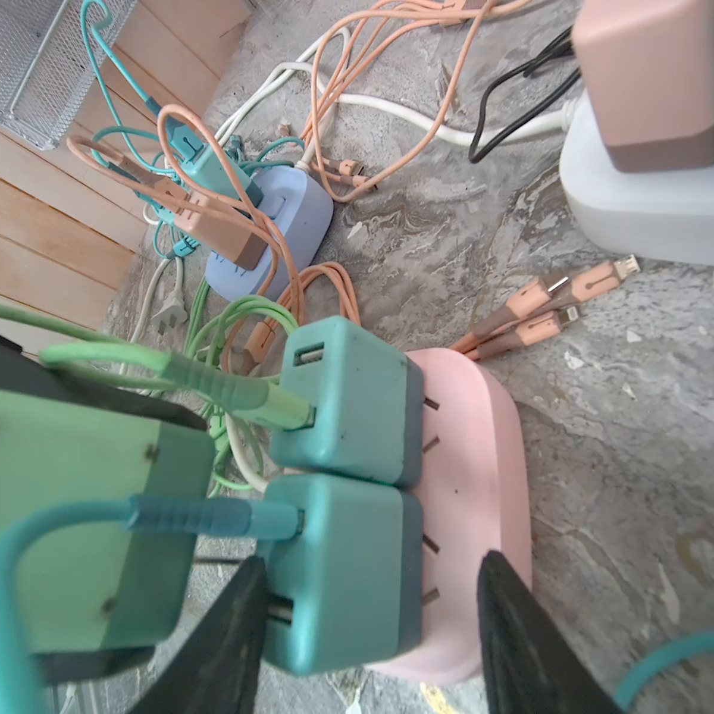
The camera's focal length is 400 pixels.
Q: If arms enter from the left and right edges of the photo and the nearer arm always does the grasp, should the right arm take the pink rounded plastic socket block @ x=475, y=433?
[A] no
[B] yes
A: [B]
Q: Which of the mint-green plastic plug cube @ x=36, y=494 or the pink rounded plastic socket block @ x=475, y=433 would a ball rolled straight from the camera at constant speed hit first, if aimed at each in turn?
[A] the mint-green plastic plug cube
[B] the pink rounded plastic socket block
A: [A]
Q: Starting at the camera, which would the arm touch after the shorter straight move, the pink rounded plastic socket block @ x=475, y=433 or the mint-green plastic plug cube @ x=36, y=494?
[A] the pink rounded plastic socket block
[B] the mint-green plastic plug cube
A: [B]
Q: To touch the pink rounded plastic socket block @ x=475, y=433 and then the mint-green plastic plug cube @ x=36, y=494, should the gripper travel to the left or right?
[A] left
[B] right
A: [A]
Q: If the gripper visits the mint-green plastic plug cube @ x=36, y=494 and then comes home, is the outward part of the trip rightward as seen from the wrist camera?
[A] yes
[B] no
A: [B]
